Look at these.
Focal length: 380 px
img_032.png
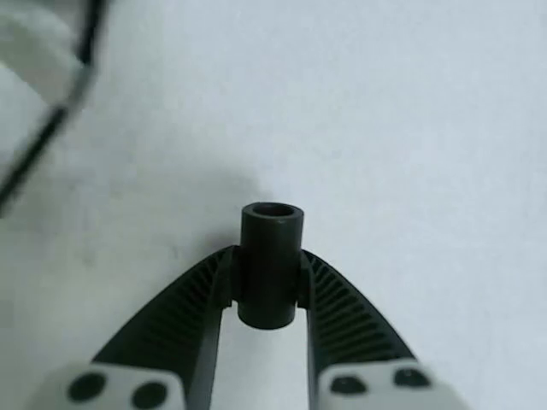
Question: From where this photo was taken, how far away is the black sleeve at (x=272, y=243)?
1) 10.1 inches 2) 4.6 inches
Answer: 2

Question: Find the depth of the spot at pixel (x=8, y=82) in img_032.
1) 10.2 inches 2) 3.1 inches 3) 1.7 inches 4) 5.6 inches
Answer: 4

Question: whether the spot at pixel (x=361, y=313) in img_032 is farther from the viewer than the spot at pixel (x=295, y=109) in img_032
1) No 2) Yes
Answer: 1

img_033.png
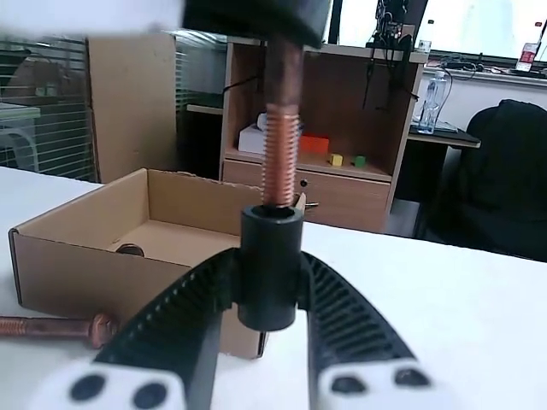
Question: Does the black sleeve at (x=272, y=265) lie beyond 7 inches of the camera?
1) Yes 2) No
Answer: 2

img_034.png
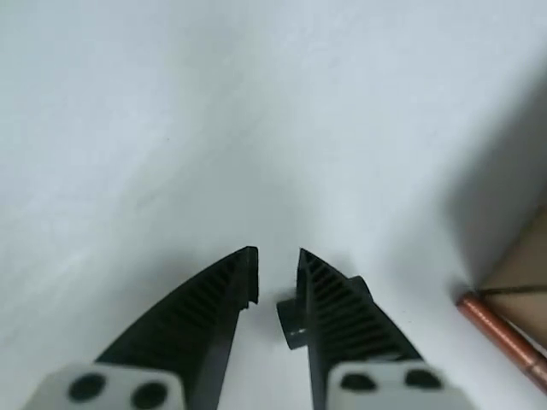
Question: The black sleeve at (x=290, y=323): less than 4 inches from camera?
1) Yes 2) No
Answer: 2

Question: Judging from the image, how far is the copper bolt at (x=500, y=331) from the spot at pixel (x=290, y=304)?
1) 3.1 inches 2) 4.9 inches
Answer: 1

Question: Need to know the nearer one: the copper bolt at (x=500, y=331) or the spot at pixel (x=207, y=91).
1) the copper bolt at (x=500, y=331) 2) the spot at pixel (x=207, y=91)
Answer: 1

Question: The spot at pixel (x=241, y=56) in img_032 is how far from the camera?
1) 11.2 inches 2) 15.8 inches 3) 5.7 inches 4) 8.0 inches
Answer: 3

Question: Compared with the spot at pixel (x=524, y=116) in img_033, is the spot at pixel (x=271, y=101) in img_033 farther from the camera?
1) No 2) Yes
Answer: 1

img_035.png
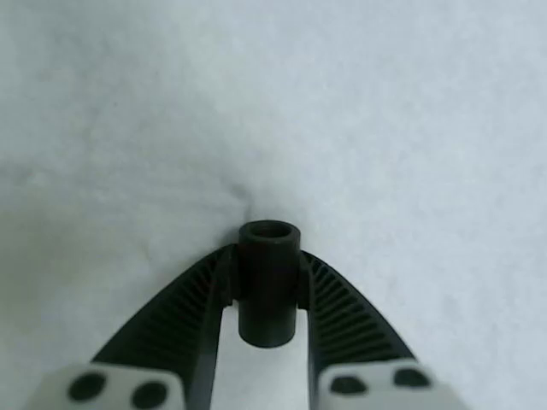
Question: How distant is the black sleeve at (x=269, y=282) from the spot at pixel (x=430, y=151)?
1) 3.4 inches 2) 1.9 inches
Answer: 1

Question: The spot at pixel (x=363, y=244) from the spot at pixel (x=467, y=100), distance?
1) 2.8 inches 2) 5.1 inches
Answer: 1

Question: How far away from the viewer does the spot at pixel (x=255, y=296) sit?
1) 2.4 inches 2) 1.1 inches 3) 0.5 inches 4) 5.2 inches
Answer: 4

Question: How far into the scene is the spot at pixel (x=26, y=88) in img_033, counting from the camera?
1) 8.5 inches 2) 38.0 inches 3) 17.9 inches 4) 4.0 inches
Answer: 2

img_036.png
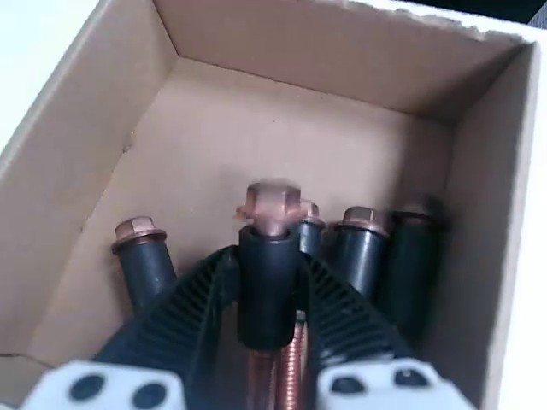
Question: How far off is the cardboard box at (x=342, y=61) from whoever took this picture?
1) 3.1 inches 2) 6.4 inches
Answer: 2

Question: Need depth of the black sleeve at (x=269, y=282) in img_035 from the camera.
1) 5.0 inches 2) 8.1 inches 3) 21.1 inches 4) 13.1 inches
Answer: 1

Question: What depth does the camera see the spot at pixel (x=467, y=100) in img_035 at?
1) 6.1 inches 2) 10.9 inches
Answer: 1

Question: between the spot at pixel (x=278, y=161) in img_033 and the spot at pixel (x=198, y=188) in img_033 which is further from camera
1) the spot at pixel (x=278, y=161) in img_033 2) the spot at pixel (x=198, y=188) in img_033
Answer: 2

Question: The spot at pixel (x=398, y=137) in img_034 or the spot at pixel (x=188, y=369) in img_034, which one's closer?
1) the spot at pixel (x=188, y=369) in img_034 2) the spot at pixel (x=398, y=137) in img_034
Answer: 1

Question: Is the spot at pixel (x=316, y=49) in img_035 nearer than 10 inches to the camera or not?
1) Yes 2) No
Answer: 1

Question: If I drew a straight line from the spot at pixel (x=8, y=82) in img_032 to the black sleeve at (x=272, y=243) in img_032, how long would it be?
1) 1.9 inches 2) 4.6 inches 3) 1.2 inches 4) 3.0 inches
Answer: 2

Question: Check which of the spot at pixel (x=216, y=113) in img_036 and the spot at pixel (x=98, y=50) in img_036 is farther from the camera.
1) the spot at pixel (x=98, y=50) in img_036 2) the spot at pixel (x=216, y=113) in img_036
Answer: 2

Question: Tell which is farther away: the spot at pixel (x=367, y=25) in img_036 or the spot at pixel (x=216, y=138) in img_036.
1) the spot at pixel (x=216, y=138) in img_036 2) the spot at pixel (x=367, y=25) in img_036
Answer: 1

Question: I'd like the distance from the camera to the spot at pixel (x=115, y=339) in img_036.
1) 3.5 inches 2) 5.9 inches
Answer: 1

